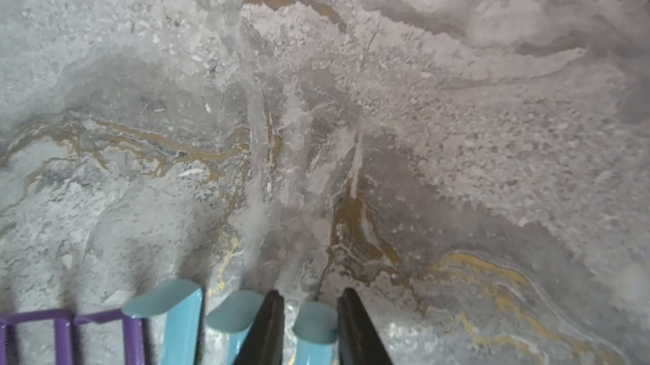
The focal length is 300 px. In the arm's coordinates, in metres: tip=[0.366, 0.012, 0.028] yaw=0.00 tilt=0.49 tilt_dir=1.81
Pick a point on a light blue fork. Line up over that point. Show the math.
Light blue fork: pixel (312, 350)
Going straight down, the gripper lands at: (321, 278)
Offset right in the image ≈ -0.003 m
Offset up in the image ≈ -0.024 m
Image right, in the arm's axes = (cos(yaw), sin(yaw)) = (cos(0.00), sin(0.00)) = (1.000, 0.000)
Image up, in the arm's axes = (-sin(yaw), cos(yaw)) = (0.000, 1.000)
Move = offset right × image right + offset up × image up = -0.003 × (1.000, 0.000) + (-0.024) × (0.000, 1.000) = (-0.003, -0.024) m
Goal = tip + move = (0.366, 0.012) + (-0.003, -0.024) = (0.363, -0.012) m
Length of the move = √((-0.003)² + (-0.024)²) = 0.024 m
Lined up already (within 0.02 m)? 0.024 ≥ 0.02, so no
